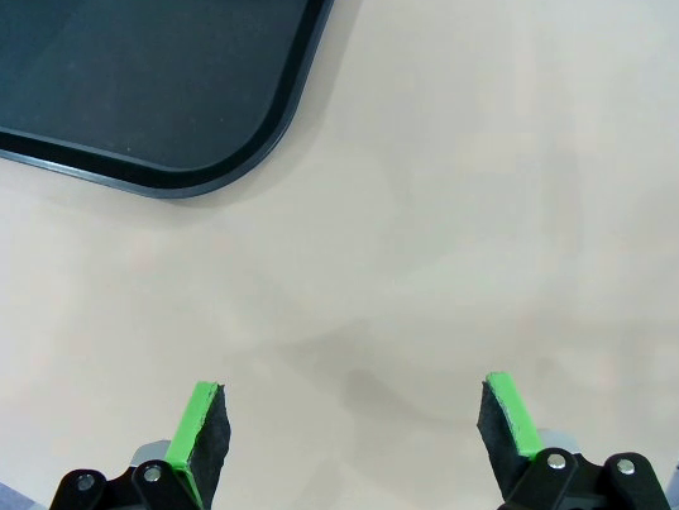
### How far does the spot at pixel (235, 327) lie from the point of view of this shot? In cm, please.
Estimated at 21.2 centimeters.

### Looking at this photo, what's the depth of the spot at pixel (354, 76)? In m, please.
About 0.215 meters from the camera.

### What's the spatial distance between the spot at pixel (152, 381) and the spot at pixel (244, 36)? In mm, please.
Looks like 178 millimeters.

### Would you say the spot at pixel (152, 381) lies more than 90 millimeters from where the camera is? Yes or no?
Yes.

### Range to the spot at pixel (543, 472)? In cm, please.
Roughly 8.4 centimeters from the viewpoint.

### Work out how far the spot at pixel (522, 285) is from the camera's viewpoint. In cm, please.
It's about 21.8 centimeters away.

